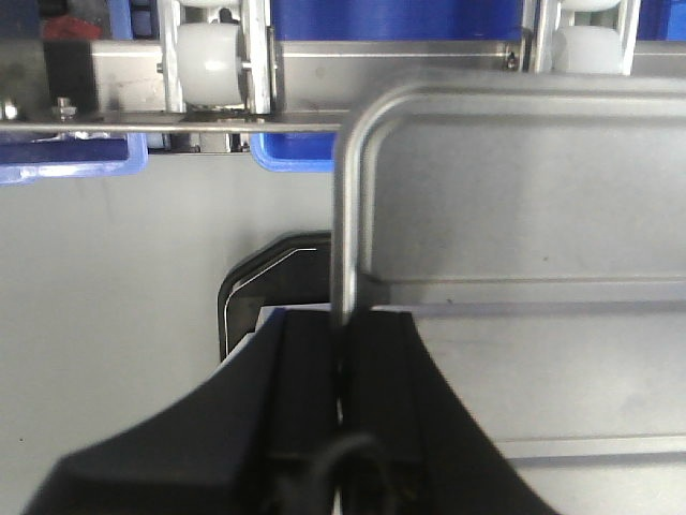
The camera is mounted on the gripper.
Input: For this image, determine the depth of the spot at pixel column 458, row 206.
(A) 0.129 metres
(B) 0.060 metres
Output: A
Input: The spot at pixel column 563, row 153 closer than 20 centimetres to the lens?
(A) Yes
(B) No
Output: A
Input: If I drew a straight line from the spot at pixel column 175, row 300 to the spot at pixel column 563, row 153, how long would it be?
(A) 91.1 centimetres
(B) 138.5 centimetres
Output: A
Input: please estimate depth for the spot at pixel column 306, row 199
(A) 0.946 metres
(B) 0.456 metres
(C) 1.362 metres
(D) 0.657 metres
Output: A
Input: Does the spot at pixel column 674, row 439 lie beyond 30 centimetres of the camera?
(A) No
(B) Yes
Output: A
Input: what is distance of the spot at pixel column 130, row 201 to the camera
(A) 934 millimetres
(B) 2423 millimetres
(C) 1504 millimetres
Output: A
